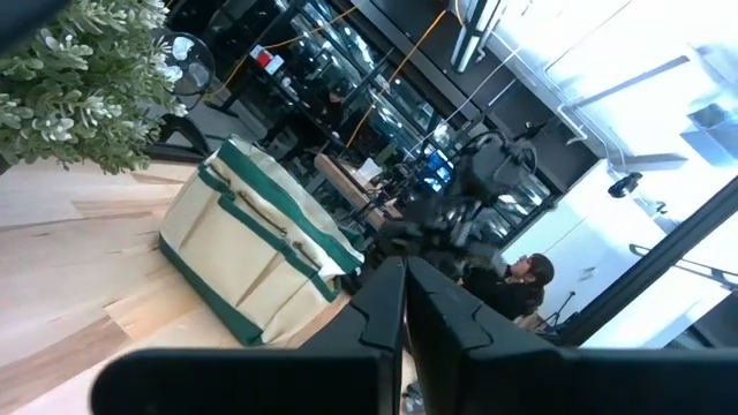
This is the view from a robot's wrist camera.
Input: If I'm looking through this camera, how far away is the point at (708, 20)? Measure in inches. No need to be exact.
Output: It's roughly 84 in from the lens.
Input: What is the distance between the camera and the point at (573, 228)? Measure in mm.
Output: Somewhere near 3696 mm.
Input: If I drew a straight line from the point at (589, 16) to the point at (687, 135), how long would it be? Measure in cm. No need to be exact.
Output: My estimate is 116 cm.
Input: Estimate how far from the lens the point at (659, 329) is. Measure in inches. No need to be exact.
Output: About 123 in from the camera.
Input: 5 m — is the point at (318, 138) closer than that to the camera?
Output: Yes.
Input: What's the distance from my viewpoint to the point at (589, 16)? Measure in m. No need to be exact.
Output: I'd say 2.84 m.
